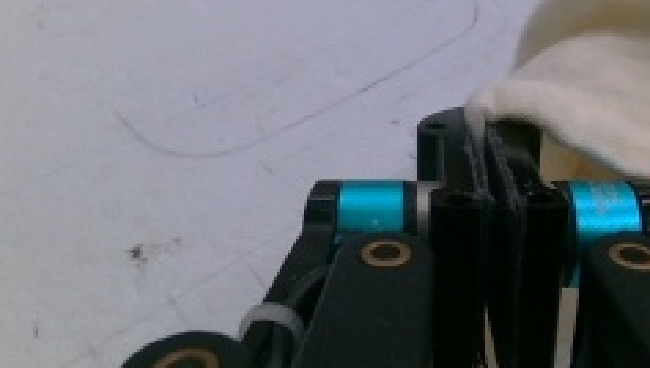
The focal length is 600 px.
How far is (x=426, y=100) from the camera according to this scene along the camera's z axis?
0.203 m

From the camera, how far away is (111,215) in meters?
0.175

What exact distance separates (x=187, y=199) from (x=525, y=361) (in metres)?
0.119

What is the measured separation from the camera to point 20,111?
7.92 inches

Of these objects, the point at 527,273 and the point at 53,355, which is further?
the point at 53,355

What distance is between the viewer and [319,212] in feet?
0.273

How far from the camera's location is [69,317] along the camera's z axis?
156mm

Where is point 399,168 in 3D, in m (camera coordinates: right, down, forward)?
(0.023, -0.005, 0.184)

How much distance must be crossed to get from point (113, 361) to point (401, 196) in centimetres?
9.5

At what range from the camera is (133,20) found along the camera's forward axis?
9.10 inches

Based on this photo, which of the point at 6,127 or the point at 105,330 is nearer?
the point at 105,330

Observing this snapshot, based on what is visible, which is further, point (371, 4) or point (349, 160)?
point (371, 4)

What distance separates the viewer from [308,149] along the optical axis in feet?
0.620

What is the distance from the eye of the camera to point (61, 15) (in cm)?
23.3

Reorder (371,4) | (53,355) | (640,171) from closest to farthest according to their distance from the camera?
(640,171)
(53,355)
(371,4)

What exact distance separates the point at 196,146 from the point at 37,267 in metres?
0.053

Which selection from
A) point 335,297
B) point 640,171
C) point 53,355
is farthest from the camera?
point 53,355

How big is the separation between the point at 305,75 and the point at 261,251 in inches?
2.87

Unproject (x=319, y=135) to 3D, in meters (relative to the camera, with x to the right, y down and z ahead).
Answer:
(-0.001, -0.016, 0.193)

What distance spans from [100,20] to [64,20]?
0.012 m

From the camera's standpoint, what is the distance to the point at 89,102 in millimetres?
204

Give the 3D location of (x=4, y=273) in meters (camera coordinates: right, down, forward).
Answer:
(-0.079, 0.022, 0.164)

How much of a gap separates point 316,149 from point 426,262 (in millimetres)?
121
